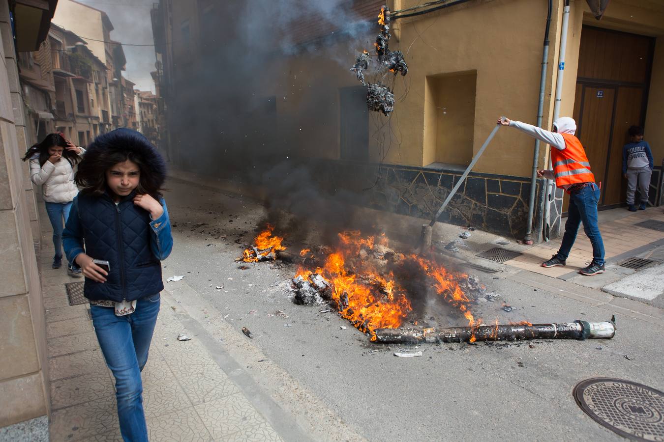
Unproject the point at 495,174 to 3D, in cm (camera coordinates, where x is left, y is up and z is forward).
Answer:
(-263, 76, 670)

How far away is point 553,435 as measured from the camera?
2.49 meters

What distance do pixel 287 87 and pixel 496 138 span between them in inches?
249

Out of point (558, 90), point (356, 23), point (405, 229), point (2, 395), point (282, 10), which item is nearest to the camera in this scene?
point (2, 395)

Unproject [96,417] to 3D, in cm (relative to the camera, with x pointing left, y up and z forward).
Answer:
(145, -121, 256)

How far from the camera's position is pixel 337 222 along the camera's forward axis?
7293 millimetres

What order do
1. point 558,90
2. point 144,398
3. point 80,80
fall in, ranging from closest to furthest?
point 144,398 < point 558,90 < point 80,80

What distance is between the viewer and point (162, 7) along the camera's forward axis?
21500 mm

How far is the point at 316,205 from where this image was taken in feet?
27.8

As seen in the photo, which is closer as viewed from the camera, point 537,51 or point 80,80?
point 537,51

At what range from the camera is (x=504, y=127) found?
6469 millimetres

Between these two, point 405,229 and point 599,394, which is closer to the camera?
point 599,394

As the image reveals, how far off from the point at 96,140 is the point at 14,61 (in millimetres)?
5757

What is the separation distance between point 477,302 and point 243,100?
36.5 ft

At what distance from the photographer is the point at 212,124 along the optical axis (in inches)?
620

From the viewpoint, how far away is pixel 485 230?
698 centimetres

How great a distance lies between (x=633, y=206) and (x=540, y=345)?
628cm

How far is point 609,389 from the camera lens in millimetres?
2904

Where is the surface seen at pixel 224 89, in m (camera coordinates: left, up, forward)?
(3.65, 4.47, 14.12)

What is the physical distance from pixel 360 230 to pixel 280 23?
674 cm

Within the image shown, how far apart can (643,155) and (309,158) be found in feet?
23.1

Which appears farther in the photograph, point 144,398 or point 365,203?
point 365,203

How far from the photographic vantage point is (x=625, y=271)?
510 cm
